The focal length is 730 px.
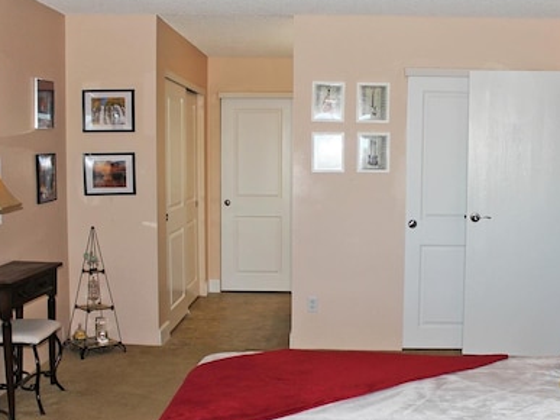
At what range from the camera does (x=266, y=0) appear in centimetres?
474

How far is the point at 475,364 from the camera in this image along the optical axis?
2909 millimetres

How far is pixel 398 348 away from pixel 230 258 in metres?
2.86

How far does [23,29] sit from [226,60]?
3.14 meters

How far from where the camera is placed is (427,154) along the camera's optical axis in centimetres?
530

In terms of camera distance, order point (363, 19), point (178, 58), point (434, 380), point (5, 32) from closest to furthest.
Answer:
point (434, 380) < point (5, 32) < point (363, 19) < point (178, 58)

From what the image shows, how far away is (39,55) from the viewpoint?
490cm

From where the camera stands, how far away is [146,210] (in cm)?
544

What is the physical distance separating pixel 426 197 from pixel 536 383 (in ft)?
9.08

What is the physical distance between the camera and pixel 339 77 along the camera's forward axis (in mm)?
5263

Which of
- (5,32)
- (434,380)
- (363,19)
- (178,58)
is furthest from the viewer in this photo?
(178,58)

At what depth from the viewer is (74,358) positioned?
5.17 m

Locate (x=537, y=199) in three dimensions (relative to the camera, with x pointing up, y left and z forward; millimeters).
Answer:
(77, -1813, 5052)

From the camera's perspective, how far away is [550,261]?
16.6 ft

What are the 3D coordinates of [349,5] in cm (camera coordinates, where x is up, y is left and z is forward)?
(136, -46, 485)

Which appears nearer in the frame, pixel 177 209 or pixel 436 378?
pixel 436 378

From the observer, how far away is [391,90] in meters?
5.26

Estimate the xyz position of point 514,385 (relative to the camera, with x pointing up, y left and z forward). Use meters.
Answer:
(-0.65, -0.86, 2.63)

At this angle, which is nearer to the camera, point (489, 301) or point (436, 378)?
point (436, 378)

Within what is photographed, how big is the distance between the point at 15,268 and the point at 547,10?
12.4ft

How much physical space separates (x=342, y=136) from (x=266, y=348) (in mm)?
1699

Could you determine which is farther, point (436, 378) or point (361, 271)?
point (361, 271)

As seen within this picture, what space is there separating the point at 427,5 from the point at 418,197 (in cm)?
136
